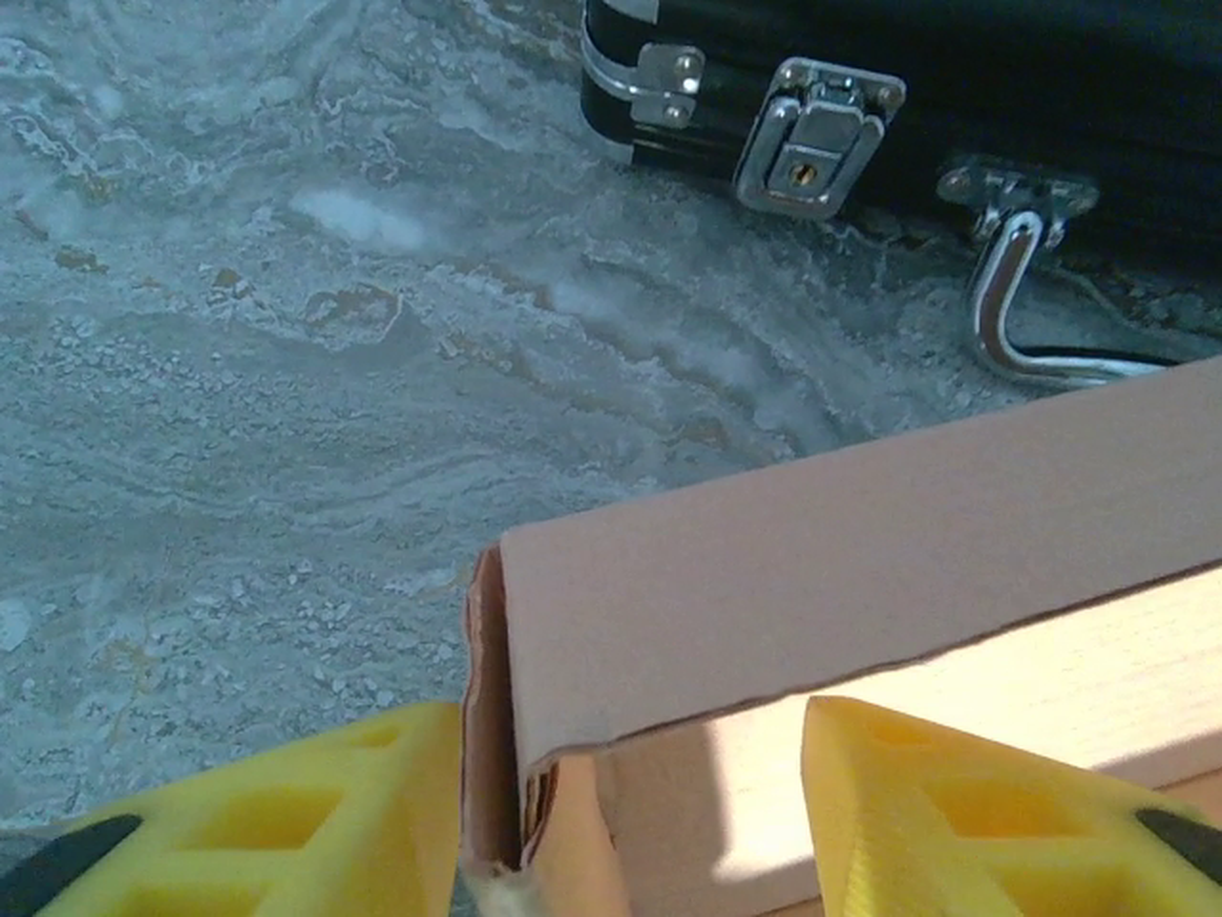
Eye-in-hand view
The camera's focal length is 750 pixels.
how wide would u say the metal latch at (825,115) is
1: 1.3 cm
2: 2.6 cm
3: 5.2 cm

2: 2.6 cm

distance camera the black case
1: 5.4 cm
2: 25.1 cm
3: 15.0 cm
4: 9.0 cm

3: 15.0 cm

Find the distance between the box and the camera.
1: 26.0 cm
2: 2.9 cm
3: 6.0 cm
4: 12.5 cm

3: 6.0 cm

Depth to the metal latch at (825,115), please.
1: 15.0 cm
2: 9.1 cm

1: 15.0 cm

